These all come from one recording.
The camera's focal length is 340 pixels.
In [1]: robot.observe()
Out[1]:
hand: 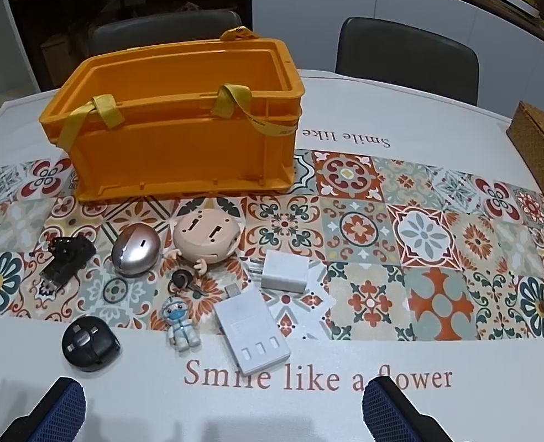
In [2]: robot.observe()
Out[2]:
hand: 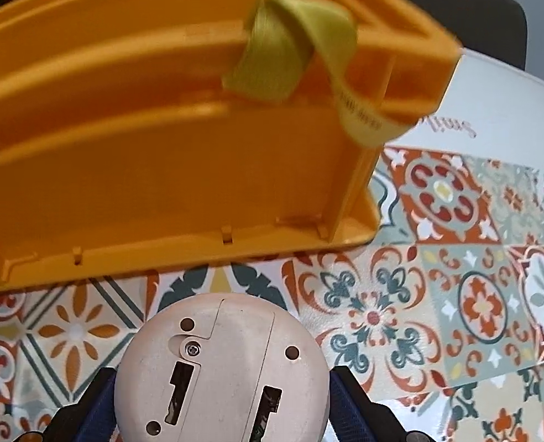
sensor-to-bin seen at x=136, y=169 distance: 139mm
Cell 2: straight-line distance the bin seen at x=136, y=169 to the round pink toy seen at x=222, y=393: 99mm
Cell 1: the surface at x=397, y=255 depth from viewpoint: 393mm
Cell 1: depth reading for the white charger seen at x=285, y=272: 339mm
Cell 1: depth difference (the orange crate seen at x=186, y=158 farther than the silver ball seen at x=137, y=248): 53mm
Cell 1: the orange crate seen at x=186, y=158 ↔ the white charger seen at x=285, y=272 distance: 178mm
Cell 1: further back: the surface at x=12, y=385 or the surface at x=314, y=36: the surface at x=314, y=36
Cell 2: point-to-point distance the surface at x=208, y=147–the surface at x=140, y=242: 91mm
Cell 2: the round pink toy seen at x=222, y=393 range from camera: 91mm
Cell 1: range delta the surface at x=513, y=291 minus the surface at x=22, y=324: 77mm
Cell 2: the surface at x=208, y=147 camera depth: 136mm
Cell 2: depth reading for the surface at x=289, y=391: 94mm
